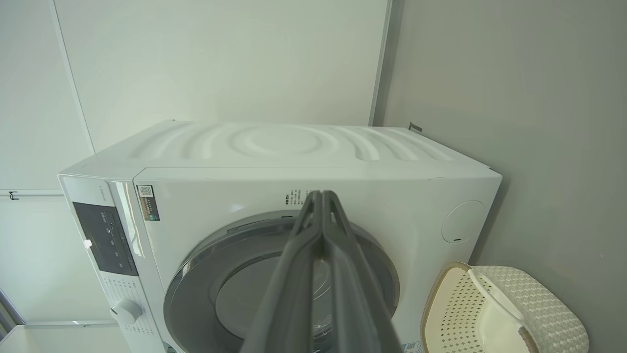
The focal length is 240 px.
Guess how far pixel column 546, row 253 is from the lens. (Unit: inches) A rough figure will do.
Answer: 15 inches, roughly.
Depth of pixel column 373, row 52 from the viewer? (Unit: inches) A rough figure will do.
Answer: About 34 inches.
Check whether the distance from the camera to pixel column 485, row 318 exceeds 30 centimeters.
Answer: yes
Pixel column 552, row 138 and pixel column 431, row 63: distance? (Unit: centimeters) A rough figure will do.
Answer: Approximately 49 centimeters.
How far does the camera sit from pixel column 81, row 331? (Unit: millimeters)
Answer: Estimated at 1087 millimeters.
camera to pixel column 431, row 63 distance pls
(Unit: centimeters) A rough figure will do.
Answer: The depth is 74 centimeters.
